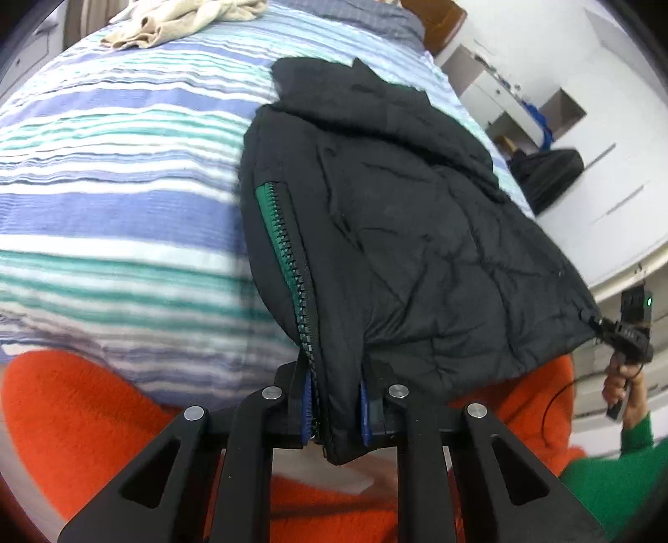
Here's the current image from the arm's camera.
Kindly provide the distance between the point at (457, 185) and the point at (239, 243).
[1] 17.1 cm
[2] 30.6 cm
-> [2]
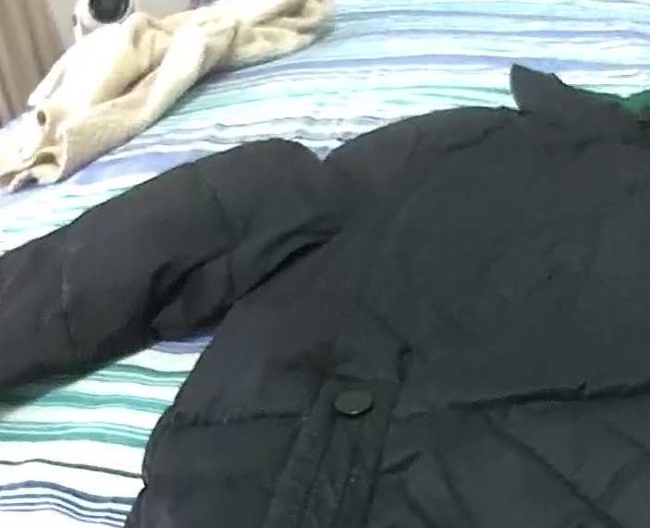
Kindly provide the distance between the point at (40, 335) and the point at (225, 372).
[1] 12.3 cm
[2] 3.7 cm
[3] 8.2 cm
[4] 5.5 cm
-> [1]
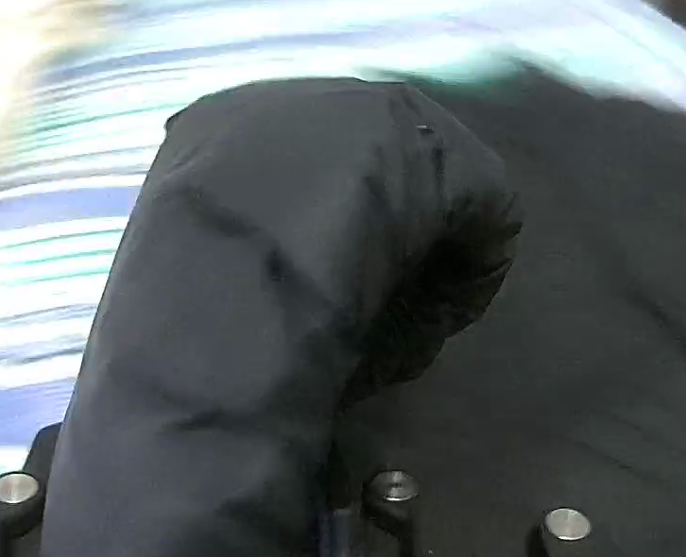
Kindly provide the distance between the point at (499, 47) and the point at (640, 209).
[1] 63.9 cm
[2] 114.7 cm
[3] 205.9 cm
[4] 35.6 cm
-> [4]
